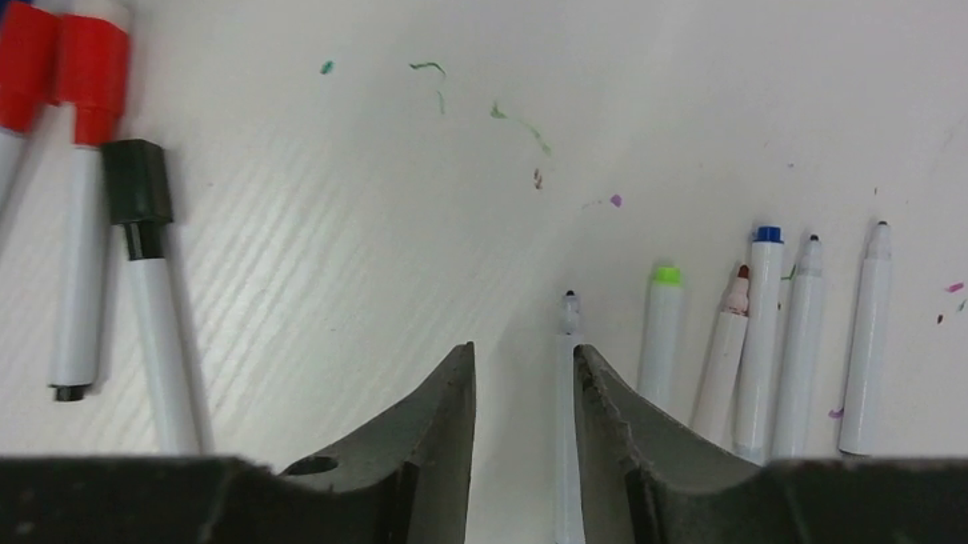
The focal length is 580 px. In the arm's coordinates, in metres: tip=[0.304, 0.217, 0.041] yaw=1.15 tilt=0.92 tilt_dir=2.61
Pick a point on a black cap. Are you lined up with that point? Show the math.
Black cap: pixel (138, 184)
Going straight down, the gripper lands at: (509, 346)
Offset right in the image ≈ -0.105 m
Offset up in the image ≈ 0.047 m
Image right, in the arm's axes = (cos(yaw), sin(yaw)) = (cos(1.15), sin(1.15)) = (0.408, 0.913)
Image up, in the arm's axes = (-sin(yaw), cos(yaw)) = (-0.913, 0.408)
Move = offset right × image right + offset up × image up = -0.105 × (0.408, 0.913) + 0.047 × (-0.913, 0.408) = (-0.086, -0.077) m
Goal = tip + move = (0.304, 0.217) + (-0.086, -0.077) = (0.218, 0.140) m
Distance to move = √((-0.086)² + (-0.077)²) = 0.115 m
Lined up (within 0.02 m)? 0.115 ≥ 0.02, so no
